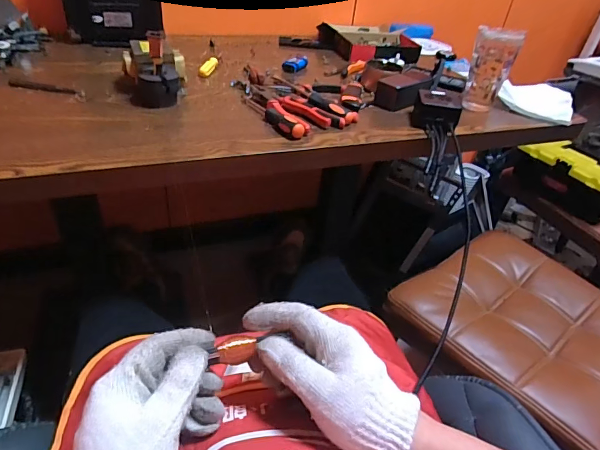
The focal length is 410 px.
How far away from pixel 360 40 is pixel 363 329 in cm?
76.5

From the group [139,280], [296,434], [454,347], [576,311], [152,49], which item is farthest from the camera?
[139,280]

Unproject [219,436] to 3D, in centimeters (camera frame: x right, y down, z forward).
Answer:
(-6.4, 16.9, 33.1)

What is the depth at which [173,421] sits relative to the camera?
0.29m

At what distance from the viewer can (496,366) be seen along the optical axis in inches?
28.05

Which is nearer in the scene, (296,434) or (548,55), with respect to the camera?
(296,434)

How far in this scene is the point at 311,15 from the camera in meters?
1.14

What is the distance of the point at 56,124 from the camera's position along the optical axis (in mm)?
610

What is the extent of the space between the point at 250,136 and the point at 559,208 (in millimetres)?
948

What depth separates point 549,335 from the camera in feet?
2.57

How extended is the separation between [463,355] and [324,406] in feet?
1.72

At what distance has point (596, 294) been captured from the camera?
0.86 metres

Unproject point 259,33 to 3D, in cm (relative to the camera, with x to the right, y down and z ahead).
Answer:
(-10.5, -50.3, 108.7)

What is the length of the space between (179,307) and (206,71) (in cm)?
71.9

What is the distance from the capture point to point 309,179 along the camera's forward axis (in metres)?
1.19

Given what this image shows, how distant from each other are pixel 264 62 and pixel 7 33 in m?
0.51

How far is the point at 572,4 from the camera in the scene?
152.3 centimetres

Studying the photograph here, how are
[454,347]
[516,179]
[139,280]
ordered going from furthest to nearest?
[516,179] → [139,280] → [454,347]

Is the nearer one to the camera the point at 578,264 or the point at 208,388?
the point at 208,388

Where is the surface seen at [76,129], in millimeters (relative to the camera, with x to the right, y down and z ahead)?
(-328, -140, 606)

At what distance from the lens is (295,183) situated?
122.1cm

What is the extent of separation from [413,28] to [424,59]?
16.4 centimetres
